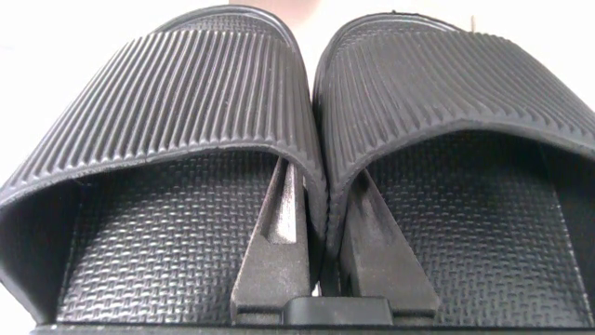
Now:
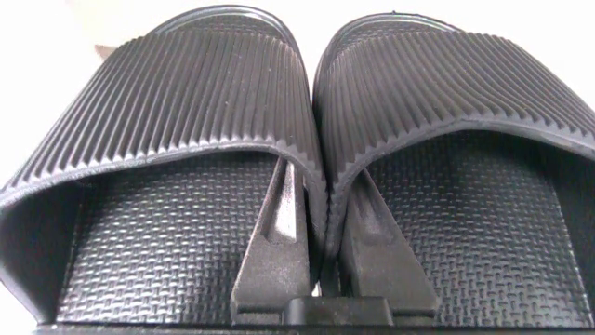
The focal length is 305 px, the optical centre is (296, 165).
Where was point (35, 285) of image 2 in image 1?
on the gripper
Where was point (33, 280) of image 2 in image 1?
on the gripper
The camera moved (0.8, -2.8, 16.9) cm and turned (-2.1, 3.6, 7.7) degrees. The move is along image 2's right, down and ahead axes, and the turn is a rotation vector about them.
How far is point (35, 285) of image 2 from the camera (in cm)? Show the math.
Match in image 1: it moves with the camera, so can't triangulate
Depth: about 8.9 cm
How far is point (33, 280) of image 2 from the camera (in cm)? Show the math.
Match in image 1: it moves with the camera, so can't triangulate
Depth: about 8.8 cm
